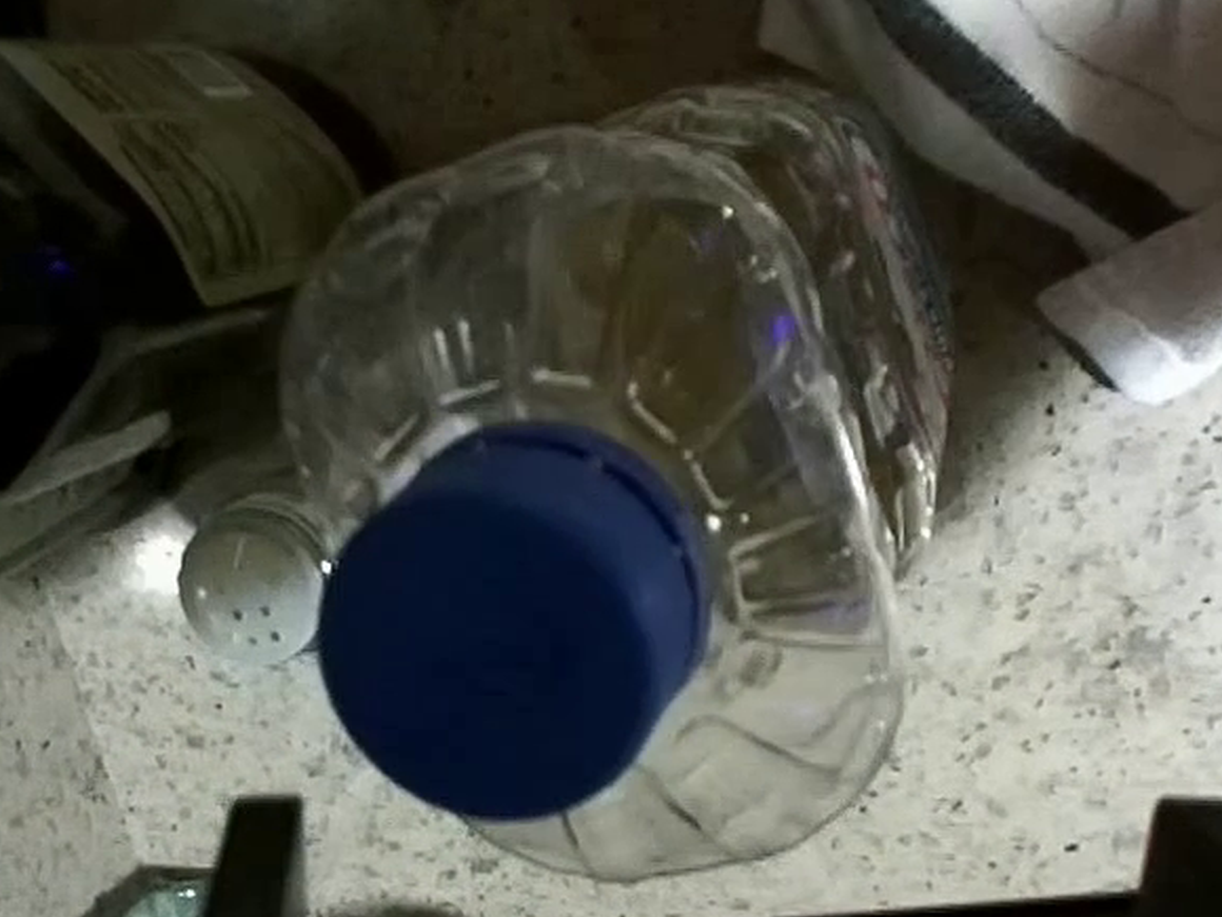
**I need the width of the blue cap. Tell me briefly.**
The estimated width of the blue cap is 46 millimeters.

